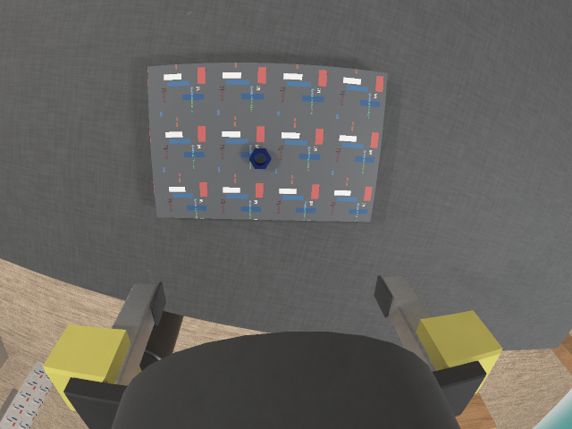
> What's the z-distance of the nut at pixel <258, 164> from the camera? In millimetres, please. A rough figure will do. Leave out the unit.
324
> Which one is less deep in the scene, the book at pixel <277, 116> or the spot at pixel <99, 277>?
book at pixel <277, 116>
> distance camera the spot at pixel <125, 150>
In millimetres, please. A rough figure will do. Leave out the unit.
338
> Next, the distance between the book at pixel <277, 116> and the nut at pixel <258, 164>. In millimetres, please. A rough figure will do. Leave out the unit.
53
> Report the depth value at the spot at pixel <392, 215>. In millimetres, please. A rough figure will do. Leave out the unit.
393
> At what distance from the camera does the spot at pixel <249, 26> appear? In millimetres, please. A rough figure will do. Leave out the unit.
296
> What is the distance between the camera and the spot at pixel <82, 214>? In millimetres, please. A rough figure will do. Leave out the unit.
364
